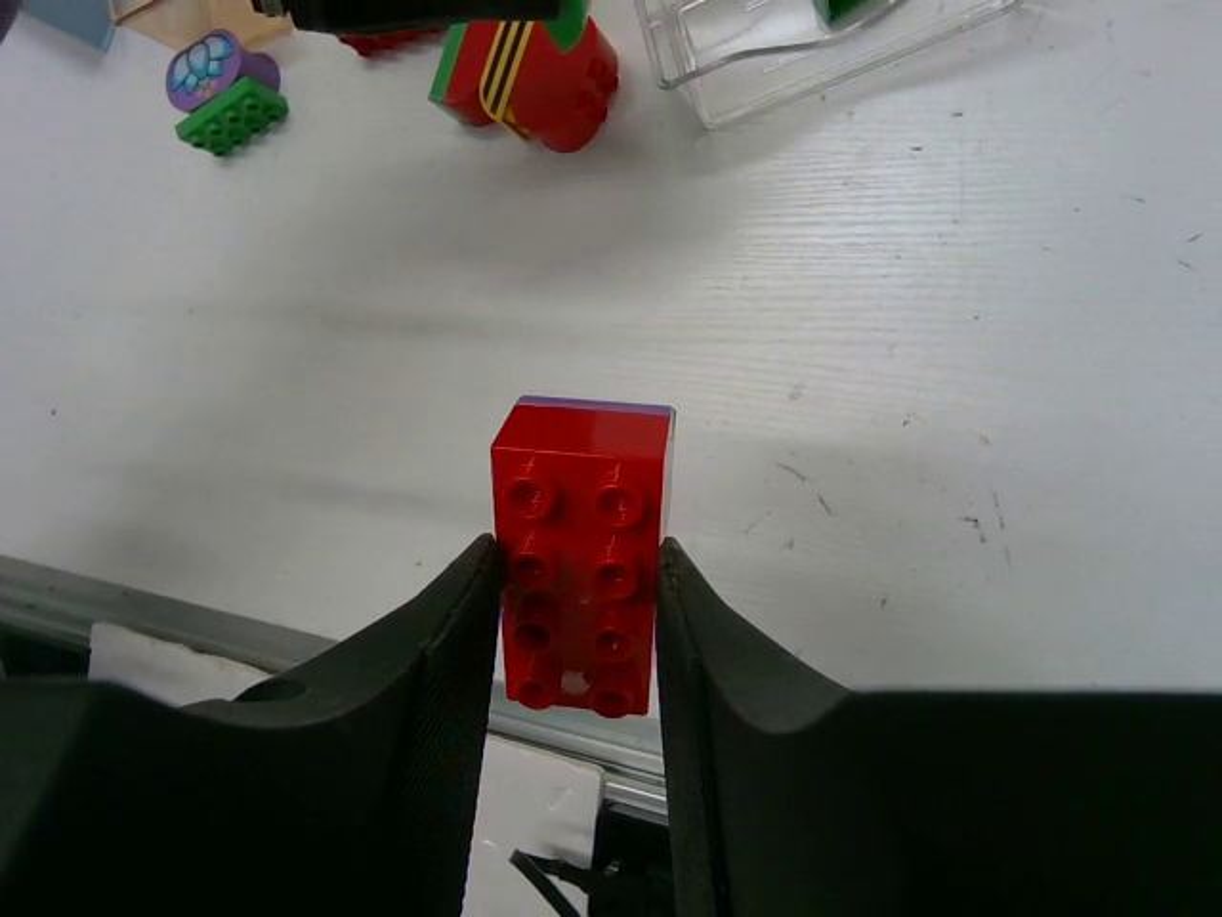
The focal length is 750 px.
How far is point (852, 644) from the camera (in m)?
0.367
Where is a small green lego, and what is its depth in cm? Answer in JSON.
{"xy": [249, 106], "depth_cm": 45.7}
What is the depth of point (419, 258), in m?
0.444
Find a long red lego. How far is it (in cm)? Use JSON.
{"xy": [579, 467], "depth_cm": 13.3}
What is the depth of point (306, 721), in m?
0.058
